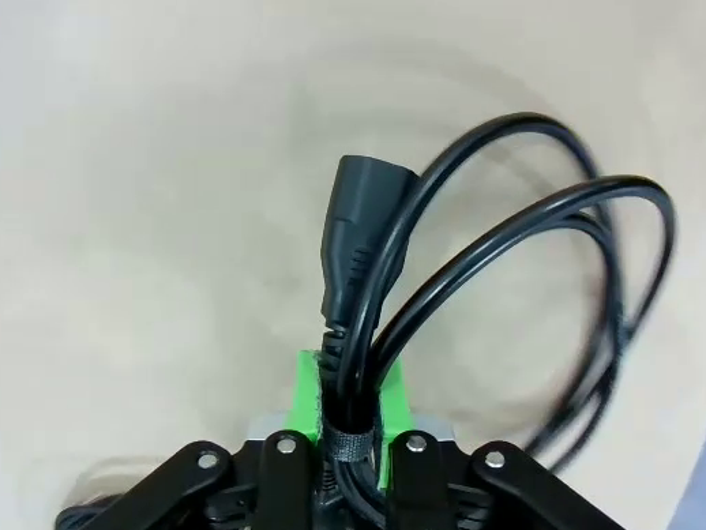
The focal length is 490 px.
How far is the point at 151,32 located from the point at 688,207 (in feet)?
0.795

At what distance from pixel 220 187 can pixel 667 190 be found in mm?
193

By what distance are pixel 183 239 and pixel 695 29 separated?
0.803 ft

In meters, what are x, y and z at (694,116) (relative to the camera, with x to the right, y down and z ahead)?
(0.159, -0.068, 0.182)

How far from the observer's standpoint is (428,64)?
0.167 metres

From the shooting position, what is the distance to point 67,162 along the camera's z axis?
6.45 inches

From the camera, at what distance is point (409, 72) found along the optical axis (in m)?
0.167

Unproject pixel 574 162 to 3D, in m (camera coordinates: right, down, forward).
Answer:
(0.090, -0.041, 0.183)

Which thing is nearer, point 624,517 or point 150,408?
point 150,408

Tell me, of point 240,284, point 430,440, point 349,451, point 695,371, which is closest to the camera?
point 430,440

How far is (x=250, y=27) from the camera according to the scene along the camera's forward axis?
0.514ft

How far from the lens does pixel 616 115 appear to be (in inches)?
7.03

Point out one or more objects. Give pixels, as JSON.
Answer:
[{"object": "black coiled cable", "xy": [506, 271]}]

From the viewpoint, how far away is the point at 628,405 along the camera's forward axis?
226 millimetres

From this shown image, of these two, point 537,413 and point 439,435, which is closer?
point 439,435

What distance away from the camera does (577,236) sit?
0.634 ft

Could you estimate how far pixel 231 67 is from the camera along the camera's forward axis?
160 mm
